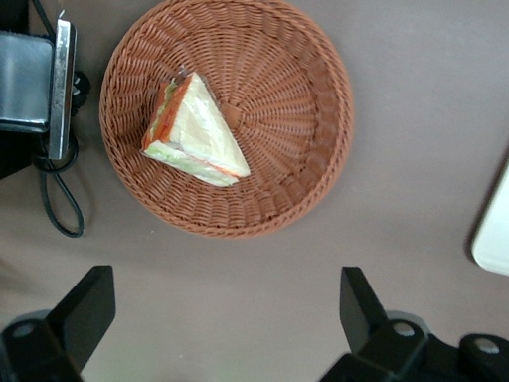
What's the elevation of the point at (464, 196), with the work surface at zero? 0.0 centimeters
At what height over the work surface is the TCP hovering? 34.6 centimeters
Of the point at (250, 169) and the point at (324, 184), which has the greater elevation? The point at (324, 184)
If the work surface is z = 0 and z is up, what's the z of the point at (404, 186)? 0.0 centimeters
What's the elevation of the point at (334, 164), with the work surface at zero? 5.7 centimeters
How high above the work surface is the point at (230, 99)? 2.1 centimeters
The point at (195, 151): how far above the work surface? 11.0 centimeters
